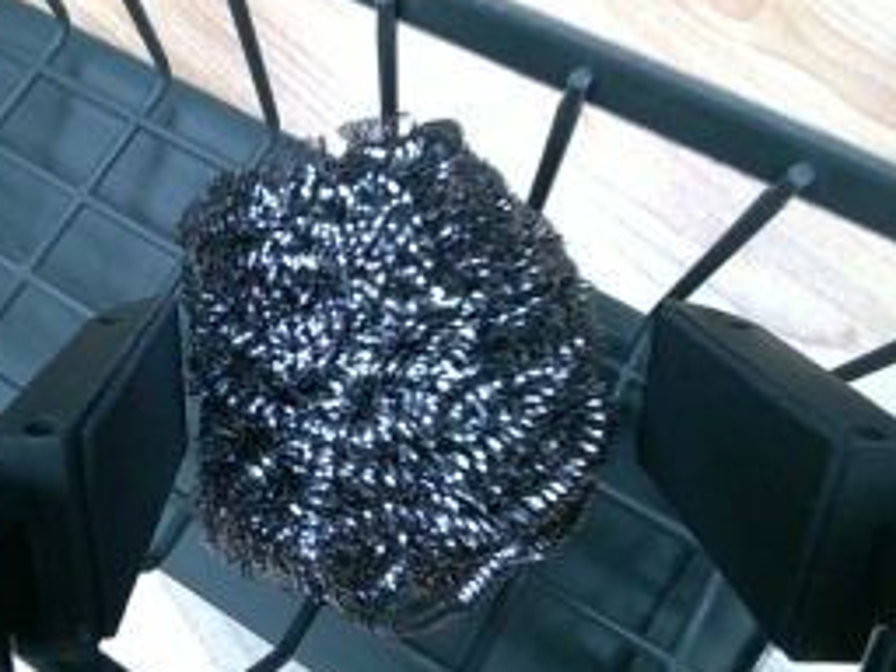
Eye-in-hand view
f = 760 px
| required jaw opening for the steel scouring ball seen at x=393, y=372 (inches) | 1.7 |
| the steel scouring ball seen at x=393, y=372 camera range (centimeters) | 8.0 |
